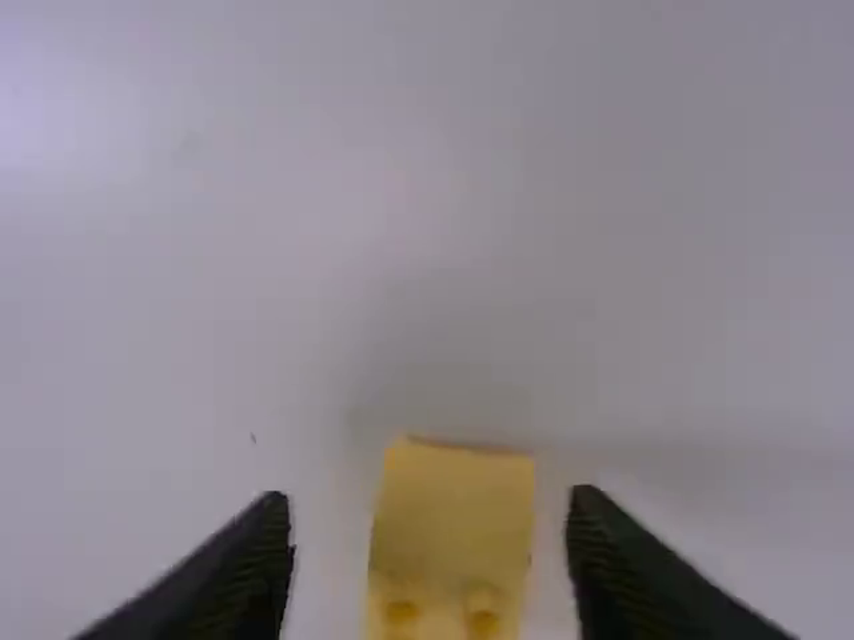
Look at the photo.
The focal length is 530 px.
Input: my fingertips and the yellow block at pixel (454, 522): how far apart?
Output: around 0.5 centimeters
